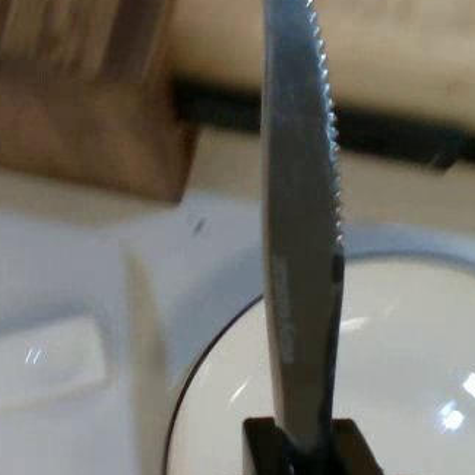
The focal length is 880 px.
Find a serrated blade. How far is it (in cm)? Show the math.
Pixel: (298, 135)
Edge pixels: (263, 211), (337, 209)
Apparent size = sqrt((337 - 263)^2 + (211 - 209)^2) = 74 px
Physical size ≈ 1.3 cm
Depth = focal length * physical size / apparent size = 880 * 1.3 / 74 = 15.5 cm
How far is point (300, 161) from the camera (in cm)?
15.2
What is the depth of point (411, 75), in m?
0.31
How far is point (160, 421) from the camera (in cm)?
39.8
